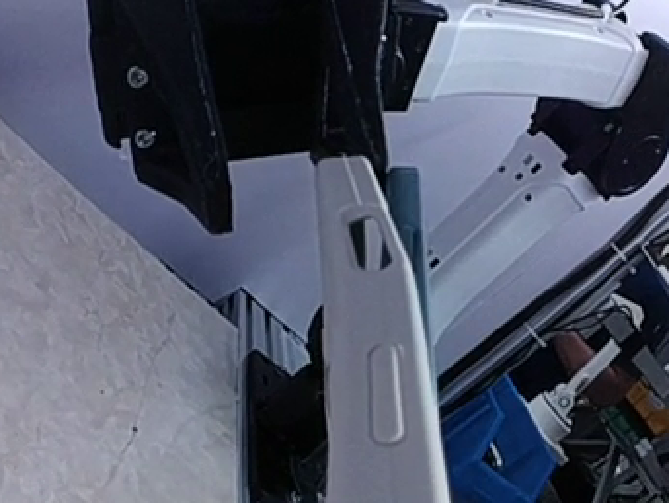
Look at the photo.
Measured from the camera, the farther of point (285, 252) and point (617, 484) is point (617, 484).
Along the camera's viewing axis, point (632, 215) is 79.3 centimetres out.
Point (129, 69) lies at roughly 20.2 centimetres from the camera.
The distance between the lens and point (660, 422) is 361.0 centimetres.
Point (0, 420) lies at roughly 35.2 centimetres from the camera.
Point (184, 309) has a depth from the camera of 63.7 centimetres.
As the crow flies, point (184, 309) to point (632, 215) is 54.0 centimetres.
